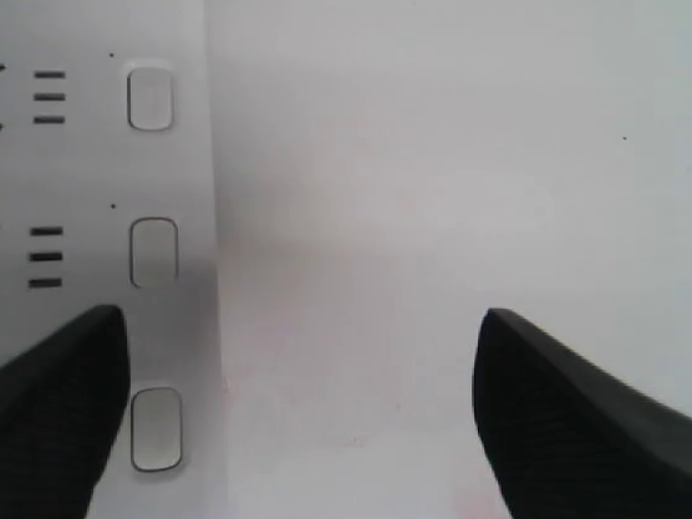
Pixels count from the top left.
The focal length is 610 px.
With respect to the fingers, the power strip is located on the left.
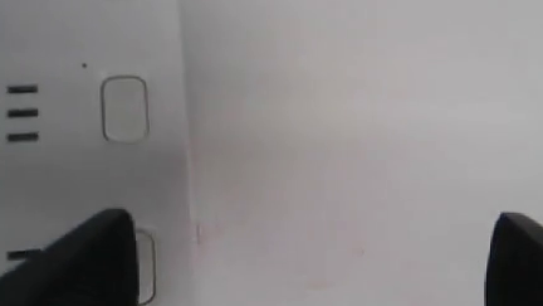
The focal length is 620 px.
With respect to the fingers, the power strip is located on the left.
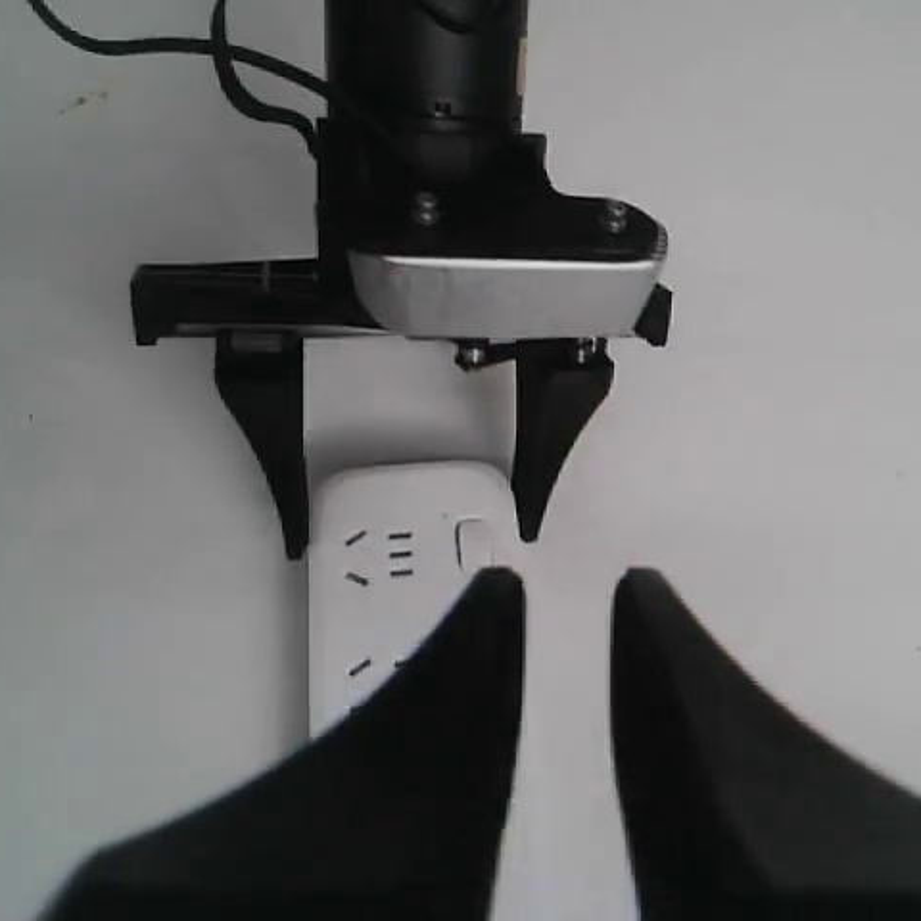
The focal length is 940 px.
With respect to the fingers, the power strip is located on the left.
